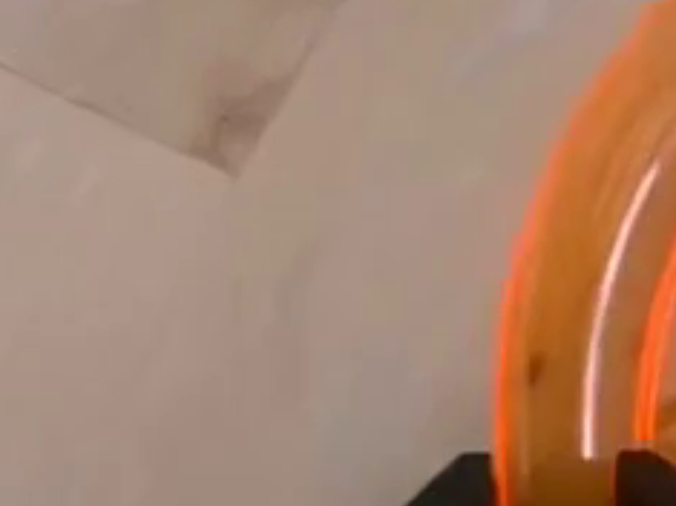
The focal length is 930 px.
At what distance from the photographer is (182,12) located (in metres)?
0.133

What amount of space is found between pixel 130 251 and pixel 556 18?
0.207 feet

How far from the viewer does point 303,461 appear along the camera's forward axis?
0.369 feet

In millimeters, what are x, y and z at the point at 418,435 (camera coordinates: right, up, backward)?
(10, -22, -111)

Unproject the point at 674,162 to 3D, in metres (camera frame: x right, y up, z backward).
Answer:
(0.042, 0.011, -0.113)

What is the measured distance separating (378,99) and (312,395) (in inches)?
1.56

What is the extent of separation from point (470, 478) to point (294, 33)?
0.066m

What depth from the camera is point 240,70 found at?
0.424 feet

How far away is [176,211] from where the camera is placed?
125 millimetres

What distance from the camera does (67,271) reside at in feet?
0.411

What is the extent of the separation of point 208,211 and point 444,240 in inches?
1.21

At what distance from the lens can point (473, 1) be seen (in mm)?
126

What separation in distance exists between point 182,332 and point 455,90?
47 mm

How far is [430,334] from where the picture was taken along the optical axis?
0.114m

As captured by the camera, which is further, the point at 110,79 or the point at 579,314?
the point at 110,79

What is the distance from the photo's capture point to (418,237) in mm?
118

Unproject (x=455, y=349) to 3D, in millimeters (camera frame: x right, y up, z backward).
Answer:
(15, -12, -113)

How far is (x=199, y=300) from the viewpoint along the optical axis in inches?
4.76

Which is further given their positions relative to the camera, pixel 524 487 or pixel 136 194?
pixel 136 194
